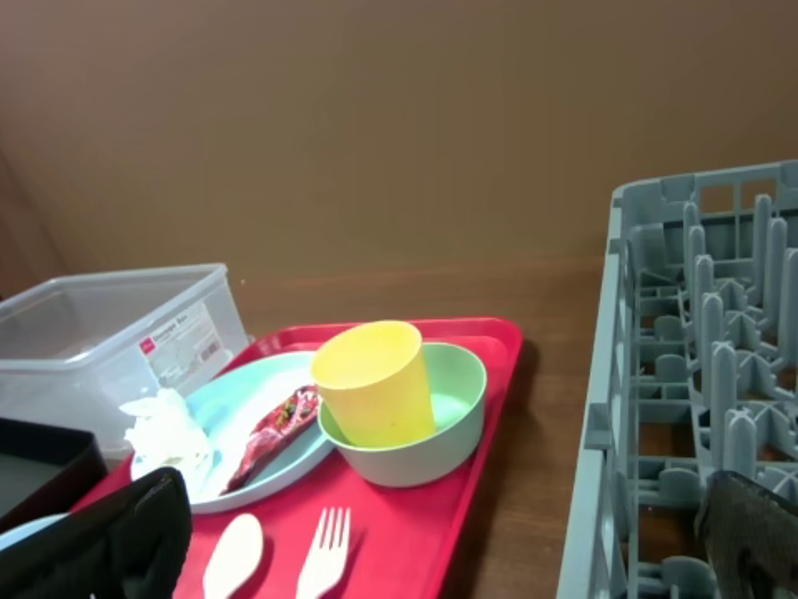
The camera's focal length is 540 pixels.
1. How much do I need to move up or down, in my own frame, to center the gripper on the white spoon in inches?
down by 8.0 inches
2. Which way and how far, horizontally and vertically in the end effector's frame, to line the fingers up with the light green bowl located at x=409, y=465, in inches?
left by 0.9 inches; down by 6.1 inches
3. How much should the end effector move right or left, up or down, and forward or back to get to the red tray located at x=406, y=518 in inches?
left by 1.0 inches; down by 7.4 inches; forward by 6.8 inches
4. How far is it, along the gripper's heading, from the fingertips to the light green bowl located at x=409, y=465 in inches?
7.2 inches
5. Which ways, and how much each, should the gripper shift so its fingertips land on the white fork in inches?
left by 2.8 inches; down by 7.7 inches; forward by 5.7 inches
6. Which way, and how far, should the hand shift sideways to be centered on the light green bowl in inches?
left by 0.9 inches
